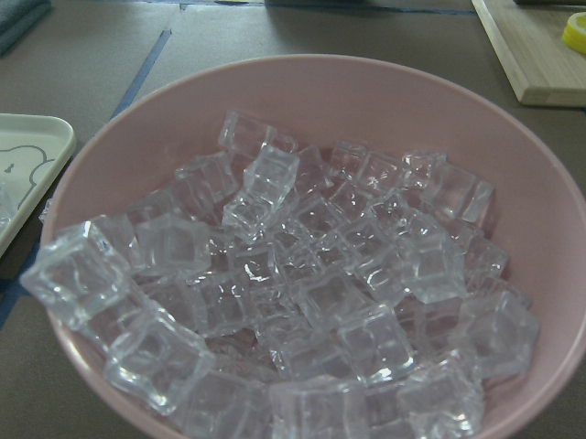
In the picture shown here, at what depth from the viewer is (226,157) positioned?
0.757 ft

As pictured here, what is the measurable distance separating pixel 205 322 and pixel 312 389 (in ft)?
0.209

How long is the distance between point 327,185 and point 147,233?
104mm

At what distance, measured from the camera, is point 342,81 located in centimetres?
23.2

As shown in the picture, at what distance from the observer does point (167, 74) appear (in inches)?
15.72

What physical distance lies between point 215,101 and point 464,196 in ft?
0.449

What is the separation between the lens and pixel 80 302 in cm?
12.8

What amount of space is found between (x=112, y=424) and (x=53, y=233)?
0.103 m

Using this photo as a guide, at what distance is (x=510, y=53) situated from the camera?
392 millimetres

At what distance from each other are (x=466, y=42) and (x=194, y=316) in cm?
40.9

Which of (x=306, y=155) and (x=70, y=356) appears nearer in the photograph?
(x=70, y=356)

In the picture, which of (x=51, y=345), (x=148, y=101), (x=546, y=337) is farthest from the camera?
(x=51, y=345)

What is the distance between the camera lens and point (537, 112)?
359 mm

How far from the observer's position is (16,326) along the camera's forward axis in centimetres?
23.1

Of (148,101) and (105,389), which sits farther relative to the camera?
(148,101)

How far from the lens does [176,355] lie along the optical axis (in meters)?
0.126

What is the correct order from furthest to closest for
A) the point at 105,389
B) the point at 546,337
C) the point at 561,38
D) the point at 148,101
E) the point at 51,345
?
1. the point at 561,38
2. the point at 51,345
3. the point at 148,101
4. the point at 546,337
5. the point at 105,389

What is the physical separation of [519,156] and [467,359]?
0.316 ft

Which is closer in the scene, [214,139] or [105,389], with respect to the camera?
[105,389]

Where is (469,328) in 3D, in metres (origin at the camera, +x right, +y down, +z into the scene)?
(0.065, 0.039, 0.157)

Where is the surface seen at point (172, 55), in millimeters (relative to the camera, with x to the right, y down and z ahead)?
(-120, -166, 424)

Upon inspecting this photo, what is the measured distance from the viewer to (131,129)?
199mm

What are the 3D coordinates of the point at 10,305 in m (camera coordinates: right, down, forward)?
(-0.160, 0.047, 0.239)
